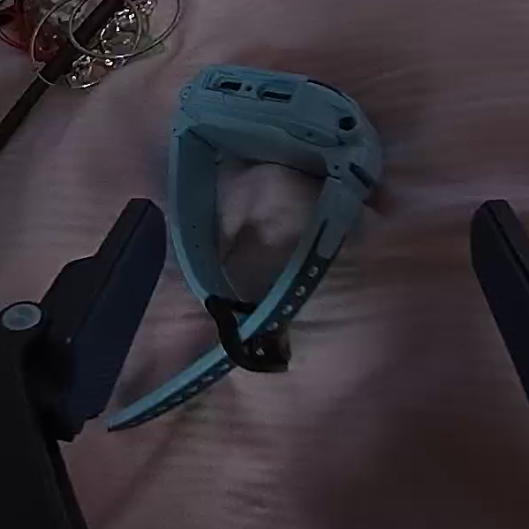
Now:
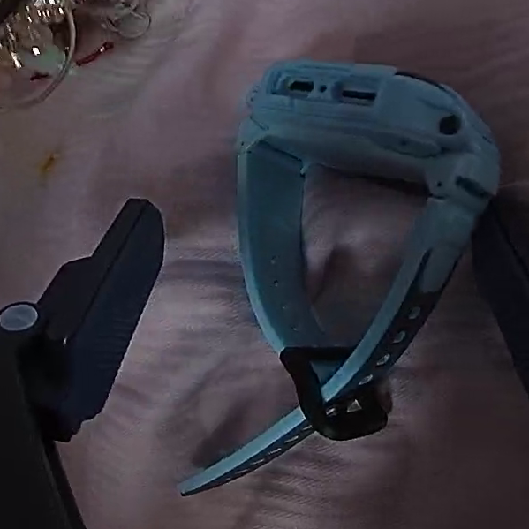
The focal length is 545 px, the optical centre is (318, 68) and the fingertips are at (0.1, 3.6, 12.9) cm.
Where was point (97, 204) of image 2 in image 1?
[44, 180]
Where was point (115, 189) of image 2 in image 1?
[59, 163]
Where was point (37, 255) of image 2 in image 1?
out of view
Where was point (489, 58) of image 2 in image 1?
[380, 72]
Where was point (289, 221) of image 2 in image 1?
[206, 196]
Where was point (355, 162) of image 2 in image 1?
[268, 149]
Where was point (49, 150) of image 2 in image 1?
out of view
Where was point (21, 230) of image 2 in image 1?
out of view
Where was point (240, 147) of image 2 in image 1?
[172, 133]
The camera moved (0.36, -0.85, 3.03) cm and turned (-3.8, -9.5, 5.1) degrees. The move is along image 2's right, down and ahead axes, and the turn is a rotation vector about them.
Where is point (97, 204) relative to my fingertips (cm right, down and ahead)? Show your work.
Same point in image 1: (44, 180)
Lens distortion: too large to triangulate
Depth by eye: about 13.5 cm
Right of the camera: about -5.9 cm
Down from the camera: about 3.6 cm
From the fingertips = (right, down, depth) - fingertips = (-5.9, 3.6, 13.5) - (0.1, 3.6, 12.9) = (-6.0, 0.0, 0.6) cm
If I closed now, would that point be between the fingertips? no
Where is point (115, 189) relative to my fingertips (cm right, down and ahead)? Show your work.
Same point in image 1: (59, 163)
Lens distortion: too large to triangulate
Depth by eye: about 13.6 cm
Right of the camera: about -5.4 cm
Down from the camera: about 3.2 cm
From the fingertips = (right, down, depth) - fingertips = (-5.4, 3.2, 13.6) - (0.1, 3.6, 12.9) = (-5.5, -0.4, 0.7) cm
If I closed now, would that point be between the fingertips? no
